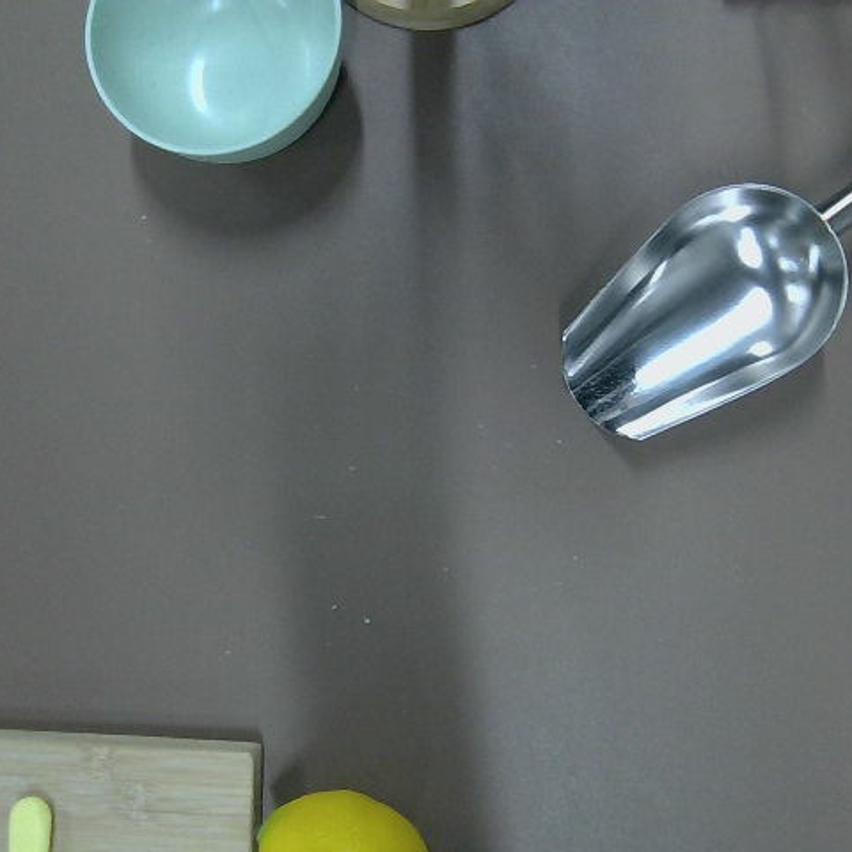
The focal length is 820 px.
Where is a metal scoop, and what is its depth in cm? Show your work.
Location: (728, 300)
Edge pixels: (722, 189), (843, 309)
Span in pixels = √((843 − 722)² + (309 − 189)²) = 170 px
Physical span ≈ 8.3 cm
Distance from the camera = focal length × physical span ÷ span in pixels = 820 × 8.3 ÷ 170 = 40.0 cm
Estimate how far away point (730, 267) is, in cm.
41.9
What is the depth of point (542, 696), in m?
0.437
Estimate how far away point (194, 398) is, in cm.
46.3
